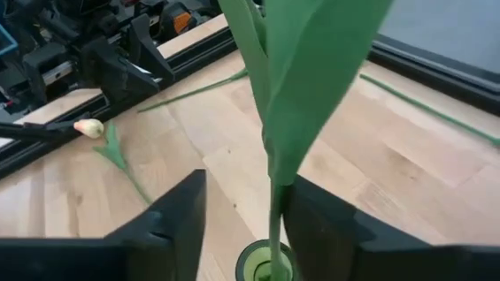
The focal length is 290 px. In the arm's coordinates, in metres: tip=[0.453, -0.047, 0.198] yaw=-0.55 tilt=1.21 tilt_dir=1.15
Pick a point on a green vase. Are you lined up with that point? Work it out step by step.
Green vase: at (253, 270)
Spot straight below the gripper: below the picture
Gap right in the picture ≈ -0.017 m
Gap up in the picture ≈ -0.003 m
Picture right, in the arm's axes = (cos(yaw), sin(yaw)) = (cos(-0.55), sin(-0.55)) = (0.853, -0.523)
Picture up, in the arm's axes = (-sin(yaw), cos(yaw)) = (0.523, 0.853)
Move = gap right × picture right + gap up × picture up = -0.017 × (0.853, -0.523) + (-0.003) × (0.523, 0.853) = (-0.016, 0.006) m
Goal = tip + move = (0.453, -0.047) + (-0.016, 0.006) = (0.437, -0.041) m
Length of the move = √((-0.016)² + 0.006²) = 0.017 m
Lined up (within 0.02 m)? 0.017 < 0.02, so yes
